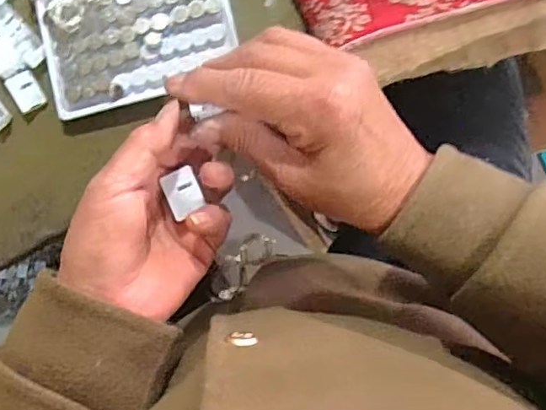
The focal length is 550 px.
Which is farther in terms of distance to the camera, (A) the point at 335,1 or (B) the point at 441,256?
(A) the point at 335,1

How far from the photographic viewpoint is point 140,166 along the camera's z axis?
26.9 centimetres

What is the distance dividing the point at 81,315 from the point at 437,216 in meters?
0.178

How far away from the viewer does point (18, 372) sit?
0.817ft

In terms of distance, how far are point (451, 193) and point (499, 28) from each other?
0.139m

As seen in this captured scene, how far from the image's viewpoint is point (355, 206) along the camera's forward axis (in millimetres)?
280

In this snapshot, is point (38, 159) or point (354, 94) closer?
point (354, 94)

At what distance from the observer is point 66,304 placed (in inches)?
10.00

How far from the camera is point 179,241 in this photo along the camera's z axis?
0.306 metres

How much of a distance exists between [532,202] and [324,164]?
0.321 ft

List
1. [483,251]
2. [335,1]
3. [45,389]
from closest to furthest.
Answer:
[45,389] → [483,251] → [335,1]

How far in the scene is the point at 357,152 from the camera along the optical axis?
26.3 centimetres

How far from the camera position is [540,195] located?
0.930 ft

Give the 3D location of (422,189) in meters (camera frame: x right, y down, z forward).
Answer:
(0.070, -0.008, 0.278)

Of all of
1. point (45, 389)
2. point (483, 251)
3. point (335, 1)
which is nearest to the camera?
point (45, 389)

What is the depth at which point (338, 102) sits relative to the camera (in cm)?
25.0

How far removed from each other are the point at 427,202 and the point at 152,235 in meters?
0.143

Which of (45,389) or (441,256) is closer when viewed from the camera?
(45,389)

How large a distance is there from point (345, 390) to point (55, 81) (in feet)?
0.880

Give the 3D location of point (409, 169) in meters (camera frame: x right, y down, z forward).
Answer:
(0.065, -0.017, 0.281)

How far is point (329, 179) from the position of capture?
10.62 inches

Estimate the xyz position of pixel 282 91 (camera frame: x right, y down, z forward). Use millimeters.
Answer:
(3, -52, 253)

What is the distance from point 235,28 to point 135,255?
6.83 inches
